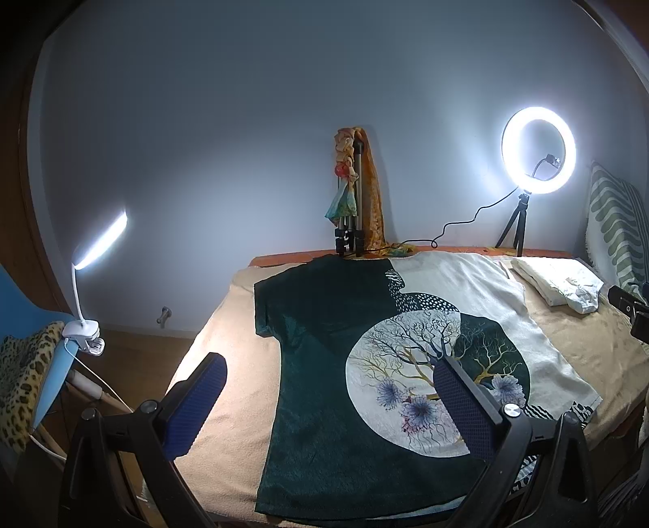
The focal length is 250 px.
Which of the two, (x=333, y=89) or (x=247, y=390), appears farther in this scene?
(x=333, y=89)

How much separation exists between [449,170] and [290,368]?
598mm

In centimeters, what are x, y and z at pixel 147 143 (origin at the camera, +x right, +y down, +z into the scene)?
(-54.8, -40.8, 53.9)

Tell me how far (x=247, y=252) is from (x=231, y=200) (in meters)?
0.168

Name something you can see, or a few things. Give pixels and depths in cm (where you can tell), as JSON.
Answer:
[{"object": "beige blanket", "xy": [227, 345], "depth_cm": 39.6}, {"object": "small T-shirt", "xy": [325, 358], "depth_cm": 35.7}, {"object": "small tripod", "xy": [521, 213], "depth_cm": 54.1}, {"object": "clip lamp", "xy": [97, 244]}, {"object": "colourful scarf", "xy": [343, 202], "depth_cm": 58.5}, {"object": "folded white garment", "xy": [560, 284]}]

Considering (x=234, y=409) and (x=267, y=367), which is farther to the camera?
(x=267, y=367)

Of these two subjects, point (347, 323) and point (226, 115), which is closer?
point (347, 323)

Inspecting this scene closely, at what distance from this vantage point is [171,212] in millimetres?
655

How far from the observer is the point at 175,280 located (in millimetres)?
784

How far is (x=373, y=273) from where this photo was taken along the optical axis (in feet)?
1.833

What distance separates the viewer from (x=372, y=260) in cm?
60.6

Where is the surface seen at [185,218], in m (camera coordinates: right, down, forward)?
(-0.428, -0.176, 0.668)

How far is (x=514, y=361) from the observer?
28.9 cm

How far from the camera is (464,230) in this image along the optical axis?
636mm

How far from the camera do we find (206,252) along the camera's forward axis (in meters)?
0.727

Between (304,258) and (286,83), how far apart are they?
0.478 meters

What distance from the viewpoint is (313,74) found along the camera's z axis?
46.1cm

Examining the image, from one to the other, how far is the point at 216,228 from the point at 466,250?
0.742 m
